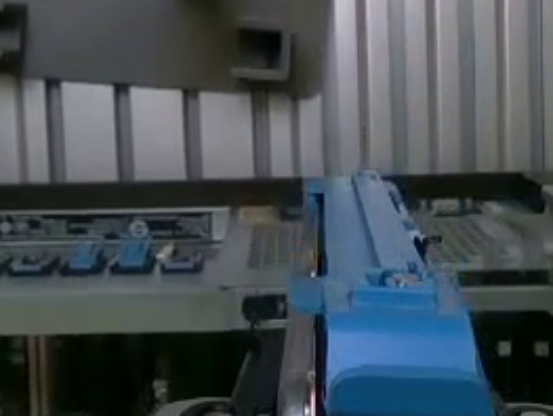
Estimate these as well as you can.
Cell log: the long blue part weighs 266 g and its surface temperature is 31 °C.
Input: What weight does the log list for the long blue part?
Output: The log lists it at 266 g.
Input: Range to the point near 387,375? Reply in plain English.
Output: The distance between the lens and the point near 387,375 is 9.9 cm.
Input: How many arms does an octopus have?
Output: Eight arms
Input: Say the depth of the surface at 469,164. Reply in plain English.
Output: In camera coordinates, the surface at 469,164 has a depth of 47.4 cm.
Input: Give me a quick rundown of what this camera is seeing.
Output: It's a slightly blurry view of what looks like an industrial setup, with a long bright blue part pointing away from the camera at the lower right. Behind it is a pale work surface with a row of small blue and black parts on the left. A ribbed metallic wall fills the background, with a dark grey panel hanging across the upper left.
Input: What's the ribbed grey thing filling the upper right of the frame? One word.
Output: Wall
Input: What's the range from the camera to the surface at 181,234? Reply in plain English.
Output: The image puts the surface at 181,234 at a depth of 46.0 cm.
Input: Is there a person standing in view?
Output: No, I don't see anyone in the picture.
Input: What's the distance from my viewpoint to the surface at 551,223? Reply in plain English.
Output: The depth at the surface at 551,223 is 38.7 cm.
